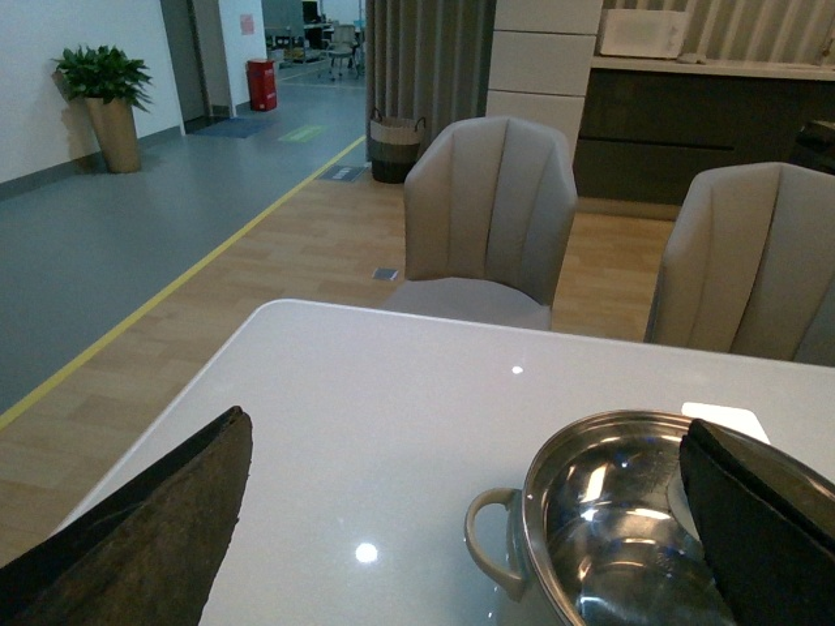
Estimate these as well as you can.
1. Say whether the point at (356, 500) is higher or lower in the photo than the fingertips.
Lower.
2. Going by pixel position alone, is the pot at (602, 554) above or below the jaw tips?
Below.
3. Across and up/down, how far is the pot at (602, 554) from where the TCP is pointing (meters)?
0.138 meters right, 0.295 meters down.
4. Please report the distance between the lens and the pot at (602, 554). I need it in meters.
Around 0.408 meters.
